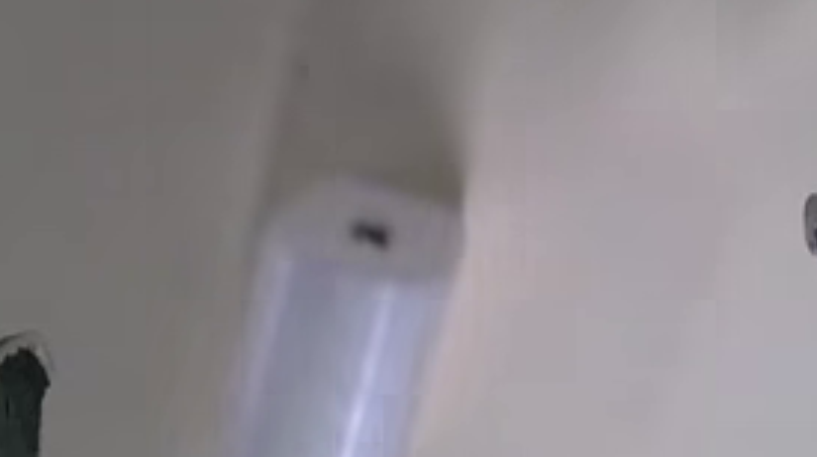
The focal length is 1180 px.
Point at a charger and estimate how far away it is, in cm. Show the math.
Pixel: (343, 399)
Edge pixels: (234, 386), (407, 430)
Apparent span = √((407 - 234)² + (430 - 386)²) = 179 px
Physical span ≈ 2.3 cm
Depth = focal length · physical span / apparent span = 1180 · 2.3 / 179 = 15.2 cm
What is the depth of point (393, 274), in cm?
14.8
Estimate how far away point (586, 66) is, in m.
0.148
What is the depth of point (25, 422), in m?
0.101
